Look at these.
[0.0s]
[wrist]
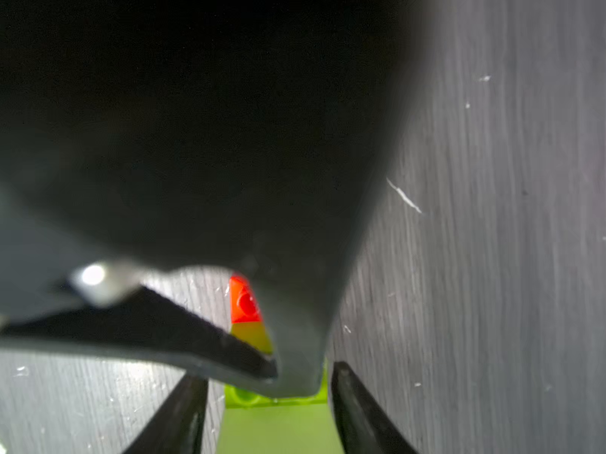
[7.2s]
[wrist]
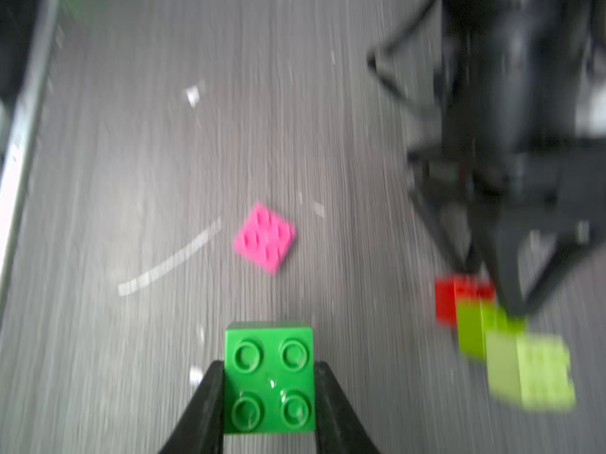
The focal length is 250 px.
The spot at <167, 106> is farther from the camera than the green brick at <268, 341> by 9.7 centimetres.
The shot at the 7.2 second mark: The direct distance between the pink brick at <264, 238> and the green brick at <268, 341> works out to 8.4 centimetres.
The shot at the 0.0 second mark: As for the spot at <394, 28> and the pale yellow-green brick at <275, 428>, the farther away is the spot at <394, 28>.
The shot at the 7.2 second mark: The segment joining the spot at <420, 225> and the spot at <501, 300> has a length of 7.3 centimetres.
